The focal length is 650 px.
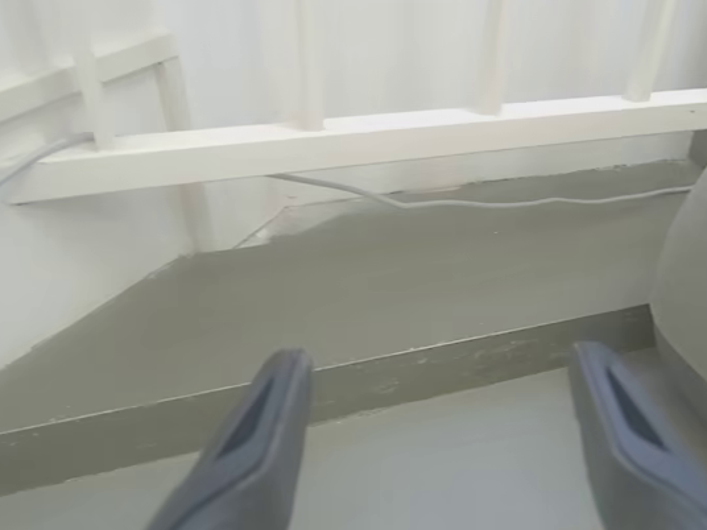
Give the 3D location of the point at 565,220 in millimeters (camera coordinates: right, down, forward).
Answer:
(317, -68, 934)

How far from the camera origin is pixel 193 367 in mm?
699

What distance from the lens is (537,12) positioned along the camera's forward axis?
0.96 metres

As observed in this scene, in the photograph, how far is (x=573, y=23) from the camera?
38.68 inches

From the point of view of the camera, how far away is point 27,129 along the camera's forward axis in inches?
25.75

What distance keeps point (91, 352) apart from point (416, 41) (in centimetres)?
61.3

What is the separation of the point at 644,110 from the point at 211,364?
0.59m

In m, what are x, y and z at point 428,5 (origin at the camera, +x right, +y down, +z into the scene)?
(0.111, -0.372, 0.945)

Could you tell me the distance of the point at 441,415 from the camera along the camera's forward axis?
0.72 metres

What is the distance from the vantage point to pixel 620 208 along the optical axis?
0.96 metres

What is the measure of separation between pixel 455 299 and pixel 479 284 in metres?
0.04

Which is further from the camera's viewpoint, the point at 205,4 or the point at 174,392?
the point at 205,4

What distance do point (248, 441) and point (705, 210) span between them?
608 mm

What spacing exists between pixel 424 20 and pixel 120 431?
68.5cm

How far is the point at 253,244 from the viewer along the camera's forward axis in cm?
91.9

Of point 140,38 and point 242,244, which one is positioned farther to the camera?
point 242,244

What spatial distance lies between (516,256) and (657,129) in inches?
9.57

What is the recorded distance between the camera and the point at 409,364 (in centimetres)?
71.3

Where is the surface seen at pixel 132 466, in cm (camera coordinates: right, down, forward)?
(-22.6, 20.9, 69.0)

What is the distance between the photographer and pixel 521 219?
93.7 centimetres

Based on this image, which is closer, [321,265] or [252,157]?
[252,157]
